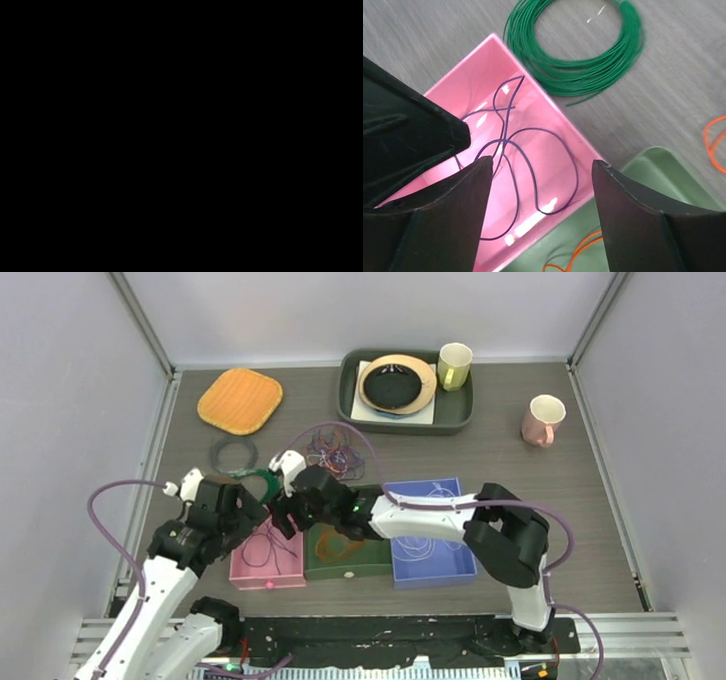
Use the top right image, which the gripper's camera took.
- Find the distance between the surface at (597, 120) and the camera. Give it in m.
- 0.238 m
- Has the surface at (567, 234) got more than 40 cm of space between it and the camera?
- No
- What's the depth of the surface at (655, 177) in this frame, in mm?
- 218 mm
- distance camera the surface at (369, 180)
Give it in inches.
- 3.2 in
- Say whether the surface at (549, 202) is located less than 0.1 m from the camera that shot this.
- No
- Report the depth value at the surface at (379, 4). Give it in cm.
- 31.0 cm
